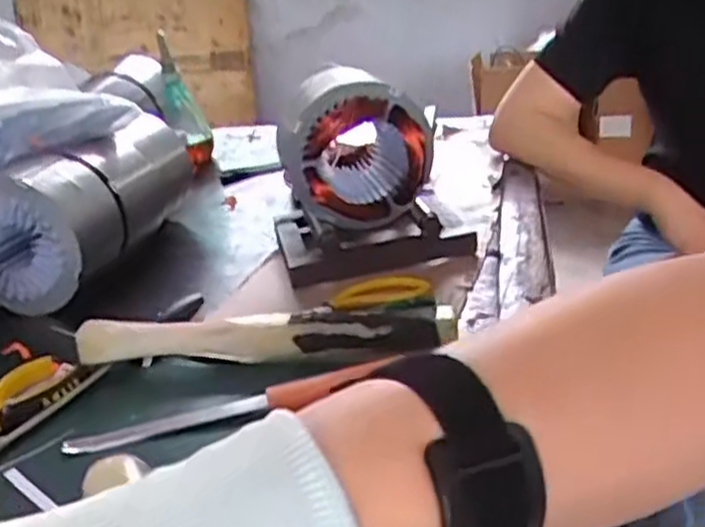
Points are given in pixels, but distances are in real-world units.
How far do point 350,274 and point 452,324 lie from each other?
18.7 cm

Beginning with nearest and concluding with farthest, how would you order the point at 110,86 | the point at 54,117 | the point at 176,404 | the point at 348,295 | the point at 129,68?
the point at 176,404, the point at 348,295, the point at 54,117, the point at 110,86, the point at 129,68

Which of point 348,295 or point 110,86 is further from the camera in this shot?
point 110,86

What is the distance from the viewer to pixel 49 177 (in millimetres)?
755

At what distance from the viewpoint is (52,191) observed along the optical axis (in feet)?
2.441

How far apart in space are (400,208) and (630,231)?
1.807ft

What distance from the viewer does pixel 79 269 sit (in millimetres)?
783

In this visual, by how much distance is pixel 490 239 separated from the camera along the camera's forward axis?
86.4cm

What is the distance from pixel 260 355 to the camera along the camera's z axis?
646mm

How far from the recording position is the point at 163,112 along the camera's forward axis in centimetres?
130.0

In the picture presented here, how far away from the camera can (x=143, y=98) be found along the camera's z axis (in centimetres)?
125.5

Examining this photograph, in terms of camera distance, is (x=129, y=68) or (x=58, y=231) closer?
(x=58, y=231)

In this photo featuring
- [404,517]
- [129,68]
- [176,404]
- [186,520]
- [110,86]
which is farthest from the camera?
[129,68]

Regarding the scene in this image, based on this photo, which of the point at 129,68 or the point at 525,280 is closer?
the point at 525,280

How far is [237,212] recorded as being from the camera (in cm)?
111.2

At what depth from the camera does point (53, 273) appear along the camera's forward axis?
30.55 inches

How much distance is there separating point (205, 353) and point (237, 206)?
0.500m

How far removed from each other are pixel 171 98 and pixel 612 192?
745mm

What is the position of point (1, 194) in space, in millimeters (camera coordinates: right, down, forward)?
(-355, -70, 751)

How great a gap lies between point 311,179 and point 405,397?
604mm

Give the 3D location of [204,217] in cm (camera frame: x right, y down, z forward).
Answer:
(-21.9, -6.9, 110.1)

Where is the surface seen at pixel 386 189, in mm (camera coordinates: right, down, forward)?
(39, -85, 851)

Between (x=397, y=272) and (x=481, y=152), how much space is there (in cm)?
56.7
